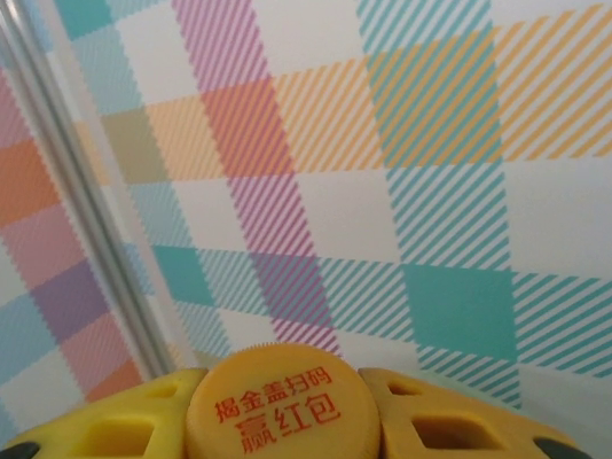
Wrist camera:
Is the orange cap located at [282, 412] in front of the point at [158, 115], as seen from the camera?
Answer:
Yes
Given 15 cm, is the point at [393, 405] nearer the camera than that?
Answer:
Yes
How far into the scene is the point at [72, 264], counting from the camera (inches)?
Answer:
23.6 in
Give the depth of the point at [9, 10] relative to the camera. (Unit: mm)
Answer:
500 mm
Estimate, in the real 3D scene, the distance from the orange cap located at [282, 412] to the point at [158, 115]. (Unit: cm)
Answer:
45.8 cm
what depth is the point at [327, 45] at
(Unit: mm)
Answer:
344 mm
